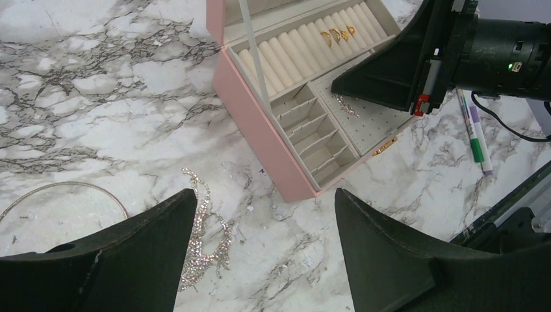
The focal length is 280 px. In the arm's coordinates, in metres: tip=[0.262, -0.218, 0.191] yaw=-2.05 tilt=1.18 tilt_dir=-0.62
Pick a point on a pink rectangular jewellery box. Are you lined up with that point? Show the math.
Pink rectangular jewellery box: pixel (308, 38)
Spot straight below the gripper: (216, 219)
Gap right in the picture ≈ 0.082 m
Gap up in the picture ≈ 0.199 m
Picture right, in the arm's axes = (cos(yaw), sin(yaw)) = (cos(-2.05), sin(-2.05)) = (-0.461, -0.887)
Picture up, in the arm's axes = (-sin(yaw), cos(yaw)) = (0.887, -0.461)
Move = gap right × picture right + gap up × picture up = 0.082 × (-0.461, -0.887) + 0.199 × (0.887, -0.461) = (0.139, -0.164) m
Target = tip + move = (0.262, -0.218) + (0.139, -0.164) = (0.401, -0.382) m
Distance to move = √(0.139² + (-0.164)²) = 0.215 m
Lined up (within 0.02 m)? 0.215 ≥ 0.02, so no
